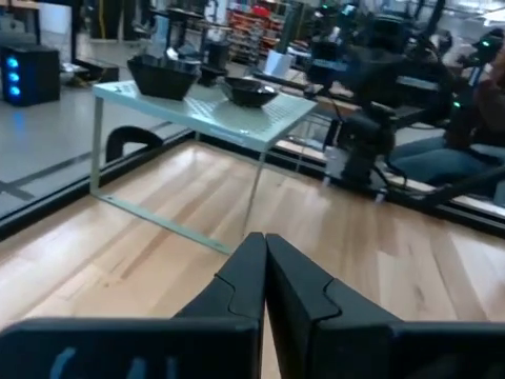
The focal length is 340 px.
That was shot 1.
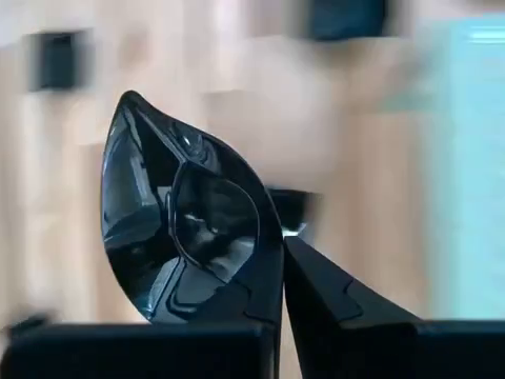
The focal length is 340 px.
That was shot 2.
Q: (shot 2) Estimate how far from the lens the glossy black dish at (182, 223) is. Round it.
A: 11 centimeters
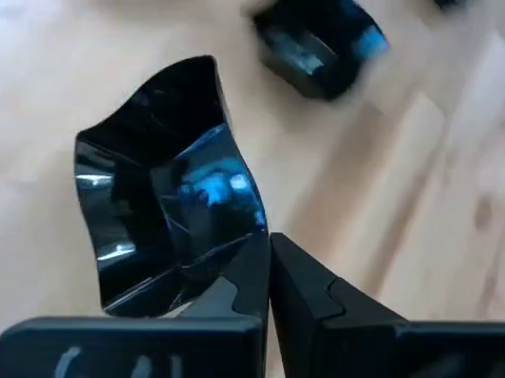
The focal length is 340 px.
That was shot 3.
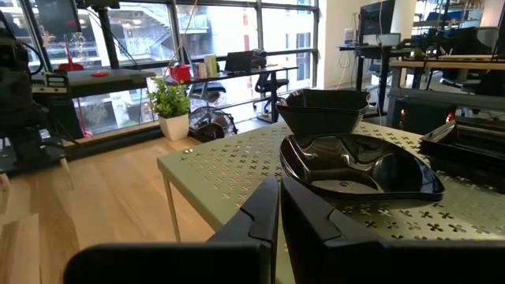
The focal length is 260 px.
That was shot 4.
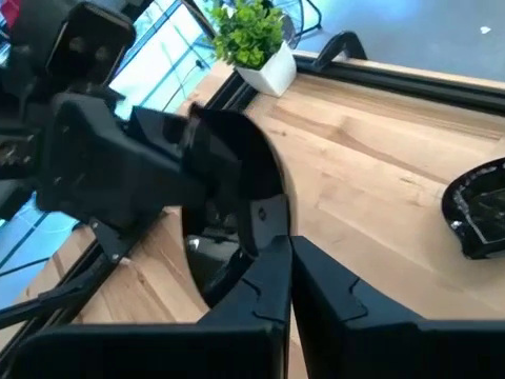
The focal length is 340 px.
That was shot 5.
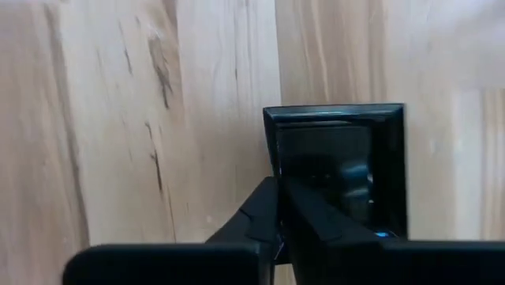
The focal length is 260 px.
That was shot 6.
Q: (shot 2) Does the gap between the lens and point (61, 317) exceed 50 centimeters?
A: No
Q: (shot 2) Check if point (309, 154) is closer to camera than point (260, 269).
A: No
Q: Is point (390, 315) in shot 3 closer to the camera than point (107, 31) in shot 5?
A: Yes
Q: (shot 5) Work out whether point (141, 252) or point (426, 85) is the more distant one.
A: Point (141, 252)
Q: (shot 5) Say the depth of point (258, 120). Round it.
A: 56 centimeters
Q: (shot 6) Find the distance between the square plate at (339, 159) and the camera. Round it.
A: 11 centimeters
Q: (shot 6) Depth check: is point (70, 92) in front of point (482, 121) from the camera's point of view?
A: Yes
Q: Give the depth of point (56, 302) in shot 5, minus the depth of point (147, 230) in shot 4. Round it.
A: 15 centimeters
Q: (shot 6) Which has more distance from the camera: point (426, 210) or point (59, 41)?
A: Point (426, 210)
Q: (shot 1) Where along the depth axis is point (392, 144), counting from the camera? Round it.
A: 65 centimeters
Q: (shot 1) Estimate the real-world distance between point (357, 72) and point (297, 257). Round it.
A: 44 centimeters
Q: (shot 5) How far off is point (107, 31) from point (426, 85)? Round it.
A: 37 centimeters
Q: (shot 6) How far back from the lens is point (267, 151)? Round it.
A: 12 centimeters
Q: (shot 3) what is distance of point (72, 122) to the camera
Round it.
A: 19 centimeters
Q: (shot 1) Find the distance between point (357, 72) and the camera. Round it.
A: 47 centimeters
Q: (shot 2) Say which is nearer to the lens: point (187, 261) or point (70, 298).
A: Point (187, 261)
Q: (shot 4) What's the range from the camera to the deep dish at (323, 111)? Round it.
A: 24 centimeters
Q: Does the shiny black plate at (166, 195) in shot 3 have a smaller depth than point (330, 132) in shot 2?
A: Yes
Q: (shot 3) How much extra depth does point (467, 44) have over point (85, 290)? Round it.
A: 17 centimeters
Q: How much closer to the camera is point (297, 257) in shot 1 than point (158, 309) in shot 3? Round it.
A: 4 centimeters
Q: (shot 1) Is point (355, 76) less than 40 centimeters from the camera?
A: No
